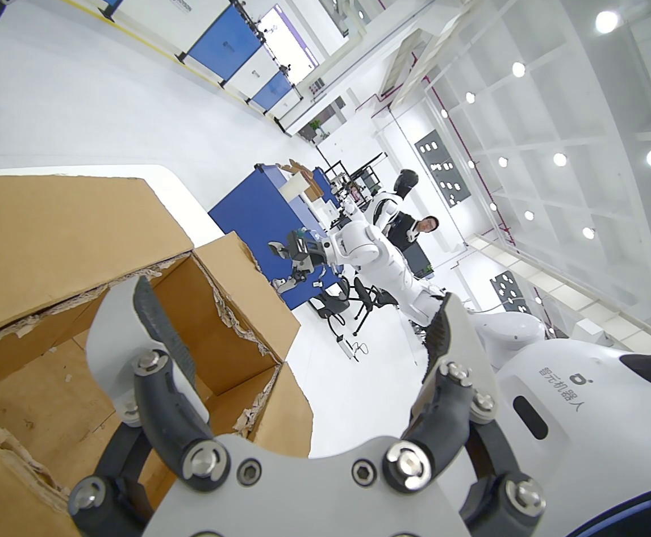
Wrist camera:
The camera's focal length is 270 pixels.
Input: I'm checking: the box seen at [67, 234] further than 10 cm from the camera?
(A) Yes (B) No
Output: (A) Yes
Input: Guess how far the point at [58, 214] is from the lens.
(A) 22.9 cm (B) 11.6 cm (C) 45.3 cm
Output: (A) 22.9 cm
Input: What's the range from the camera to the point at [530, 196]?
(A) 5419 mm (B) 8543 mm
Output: (A) 5419 mm
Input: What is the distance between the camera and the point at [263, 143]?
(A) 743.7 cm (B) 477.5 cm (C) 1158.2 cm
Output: (B) 477.5 cm
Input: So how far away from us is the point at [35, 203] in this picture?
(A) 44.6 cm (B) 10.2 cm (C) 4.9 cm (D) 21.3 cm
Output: (D) 21.3 cm
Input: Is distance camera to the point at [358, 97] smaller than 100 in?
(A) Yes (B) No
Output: (B) No
